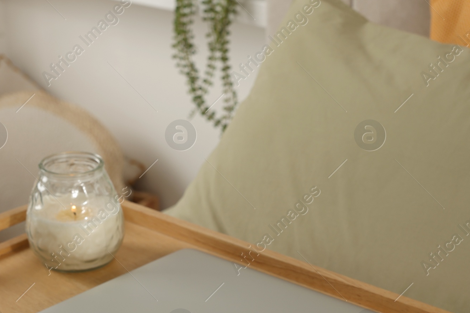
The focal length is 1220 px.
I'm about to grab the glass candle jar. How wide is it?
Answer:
I'd say 0.09 m.
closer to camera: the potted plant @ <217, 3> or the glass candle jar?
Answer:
The glass candle jar is in front.
